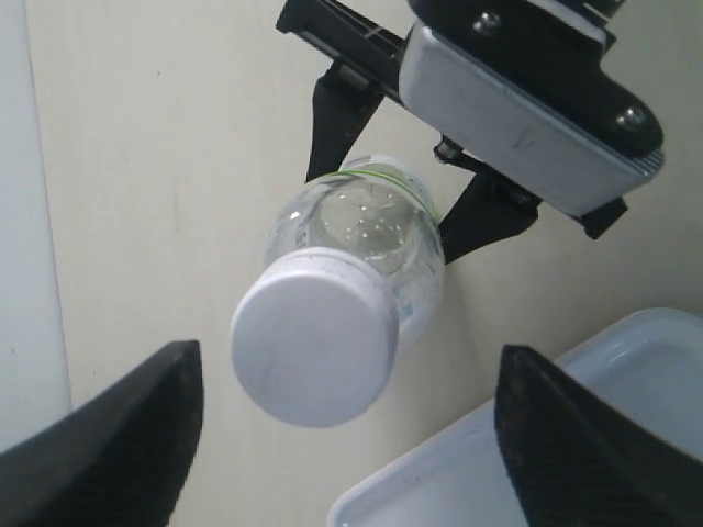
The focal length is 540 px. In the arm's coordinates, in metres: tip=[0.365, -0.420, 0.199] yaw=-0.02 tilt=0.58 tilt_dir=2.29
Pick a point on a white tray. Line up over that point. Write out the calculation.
White tray: pixel (643, 365)
Spot straight below the gripper: (356, 383)
Offset right in the image ≈ 0.070 m
Offset up in the image ≈ -0.024 m (measured parallel to the ground, though from here the point appears above the landing spot)
Image right, in the arm's axes = (cos(yaw), sin(yaw)) = (cos(-0.02), sin(-0.02)) = (1.000, -0.020)
Image up, in the arm's axes = (-sin(yaw), cos(yaw)) = (0.020, 1.000)
Move = offset right · image right + offset up · image up = 0.070 · (1.000, -0.020) + (-0.024) · (0.020, 1.000) = (0.070, -0.025) m
Goal = tip + move = (0.365, -0.420) + (0.070, -0.025) = (0.435, -0.445) m
Distance to move = √(0.070² + (-0.025)²) = 0.074 m
Lined up before moving (within 0.02 m)? 0.074 ≥ 0.02, so no
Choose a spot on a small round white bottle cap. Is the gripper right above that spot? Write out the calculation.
Small round white bottle cap: pixel (315, 324)
Spot straight below the gripper: (356, 383)
Offset right in the image ≈ -0.007 m
Offset up in the image ≈ 0.014 m
Image right, in the arm's axes = (cos(yaw), sin(yaw)) = (cos(-0.02), sin(-0.02)) = (1.000, -0.020)
Image up, in the arm's axes = (-sin(yaw), cos(yaw)) = (0.020, 1.000)
Move = offset right · image right + offset up · image up = -0.007 · (1.000, -0.020) + 0.014 · (0.020, 1.000) = (-0.007, 0.014) m
Goal = tip + move = (0.365, -0.420) + (-0.007, 0.014) = (0.358, -0.406) m
Distance to move = √((-0.007)² + 0.014²) = 0.016 m
Lined up (within 0.02 m)? 0.016 < 0.02, so yes
